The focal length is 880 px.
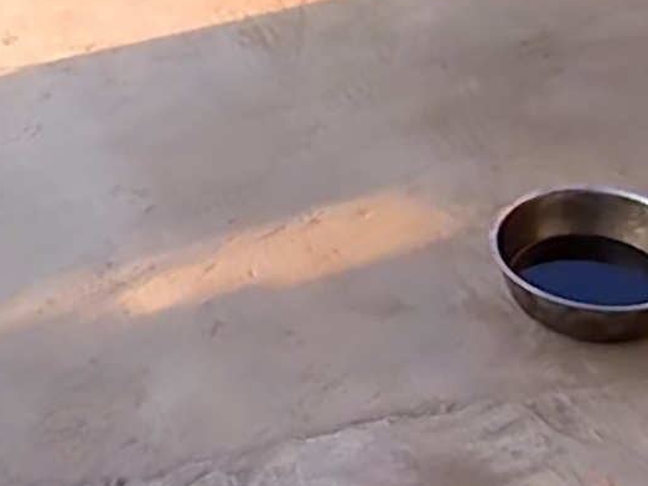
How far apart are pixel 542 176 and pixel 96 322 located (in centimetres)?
80.5

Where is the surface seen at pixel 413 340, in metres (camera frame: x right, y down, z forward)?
(0.123, 0.136, 1.230)

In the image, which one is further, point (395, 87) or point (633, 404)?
point (395, 87)

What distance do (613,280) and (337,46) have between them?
0.70m

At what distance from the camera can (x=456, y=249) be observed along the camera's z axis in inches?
55.52

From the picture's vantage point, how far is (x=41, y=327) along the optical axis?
4.135 feet

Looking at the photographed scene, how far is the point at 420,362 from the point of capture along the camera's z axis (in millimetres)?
1218

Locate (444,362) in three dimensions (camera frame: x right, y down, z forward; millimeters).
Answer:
(163, 164, 1214)

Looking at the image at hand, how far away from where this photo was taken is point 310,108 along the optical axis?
1706 mm

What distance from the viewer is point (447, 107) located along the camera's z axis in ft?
5.80

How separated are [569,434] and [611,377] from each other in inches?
4.62

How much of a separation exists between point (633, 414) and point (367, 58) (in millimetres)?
891

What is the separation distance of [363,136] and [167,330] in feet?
2.17

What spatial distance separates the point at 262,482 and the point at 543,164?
2.690 feet

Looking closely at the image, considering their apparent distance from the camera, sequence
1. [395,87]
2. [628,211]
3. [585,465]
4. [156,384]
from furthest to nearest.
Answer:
[395,87] > [628,211] > [156,384] > [585,465]

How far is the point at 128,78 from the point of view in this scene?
160.8 cm

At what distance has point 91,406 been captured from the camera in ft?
3.82

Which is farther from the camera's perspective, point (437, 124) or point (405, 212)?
point (437, 124)

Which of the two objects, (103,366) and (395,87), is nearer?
(103,366)

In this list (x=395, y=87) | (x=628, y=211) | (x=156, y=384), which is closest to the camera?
(x=156, y=384)

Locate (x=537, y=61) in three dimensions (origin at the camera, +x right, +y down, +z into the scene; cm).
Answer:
(44.3, -37.9, 189.3)

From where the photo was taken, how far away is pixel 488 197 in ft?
5.13

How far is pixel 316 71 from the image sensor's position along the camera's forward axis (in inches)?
66.69
